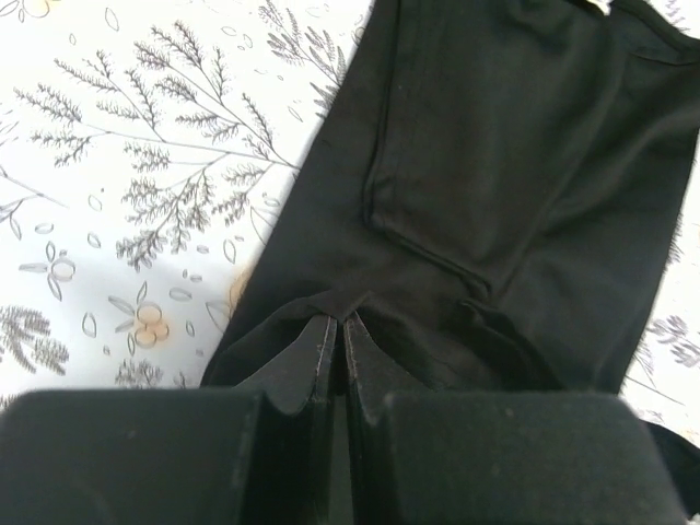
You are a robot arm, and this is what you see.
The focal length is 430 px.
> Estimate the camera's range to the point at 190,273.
About 18.2 cm.
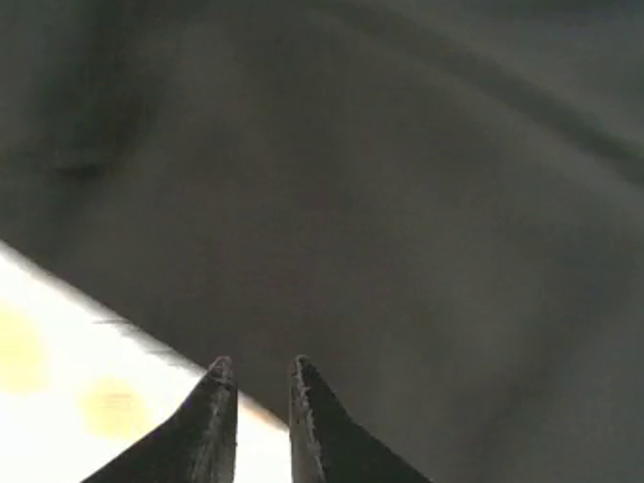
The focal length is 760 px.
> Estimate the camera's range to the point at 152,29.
About 20.2 cm.
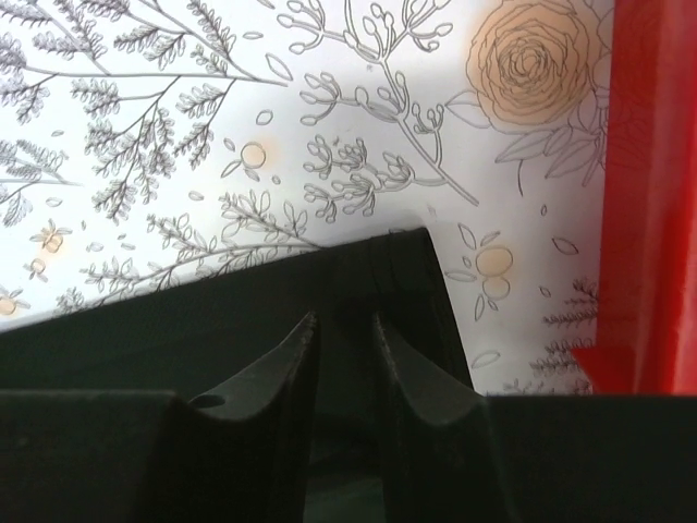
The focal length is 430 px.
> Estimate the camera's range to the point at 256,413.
About 6.2 cm.
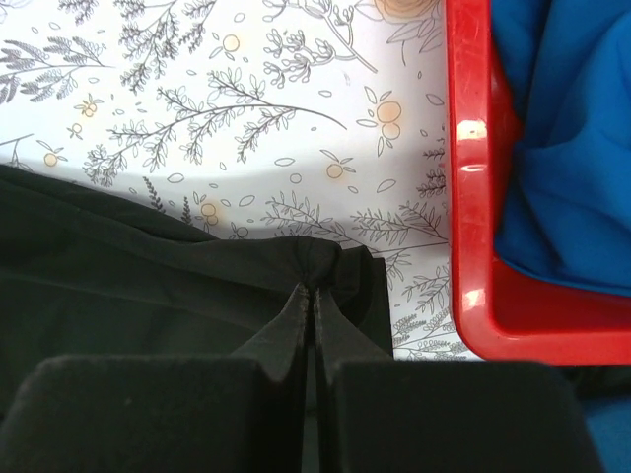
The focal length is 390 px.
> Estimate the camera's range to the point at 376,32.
About 19.9 cm.
